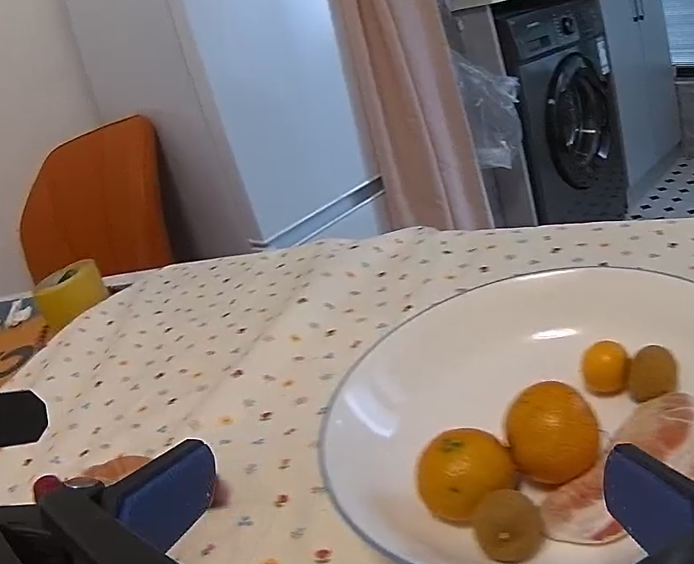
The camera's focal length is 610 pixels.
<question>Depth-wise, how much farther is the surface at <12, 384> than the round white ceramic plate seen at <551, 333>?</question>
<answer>18.3 cm</answer>
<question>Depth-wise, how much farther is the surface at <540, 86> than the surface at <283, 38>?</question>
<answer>51.2 cm</answer>
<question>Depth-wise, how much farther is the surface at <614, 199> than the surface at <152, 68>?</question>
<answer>85.8 cm</answer>
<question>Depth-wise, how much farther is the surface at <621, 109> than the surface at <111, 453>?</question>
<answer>159.3 cm</answer>
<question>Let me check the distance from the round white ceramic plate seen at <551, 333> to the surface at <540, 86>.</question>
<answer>148.1 cm</answer>
